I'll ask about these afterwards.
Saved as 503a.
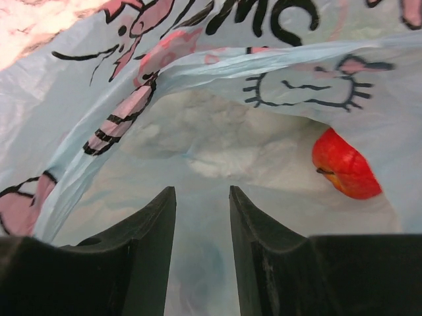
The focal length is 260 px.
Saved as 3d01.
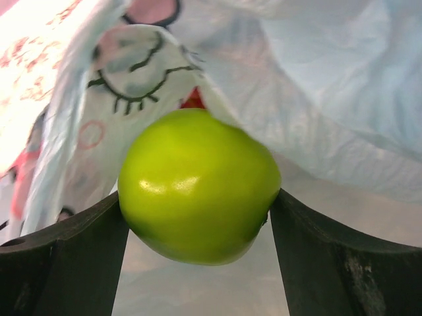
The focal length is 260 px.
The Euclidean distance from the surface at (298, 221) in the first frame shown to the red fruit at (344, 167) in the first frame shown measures 7.3 centimetres.
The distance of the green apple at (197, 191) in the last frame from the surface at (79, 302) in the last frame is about 5.6 centimetres.
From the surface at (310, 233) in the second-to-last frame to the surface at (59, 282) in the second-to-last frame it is 22.9 centimetres.
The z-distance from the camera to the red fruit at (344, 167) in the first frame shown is 18.9 centimetres.
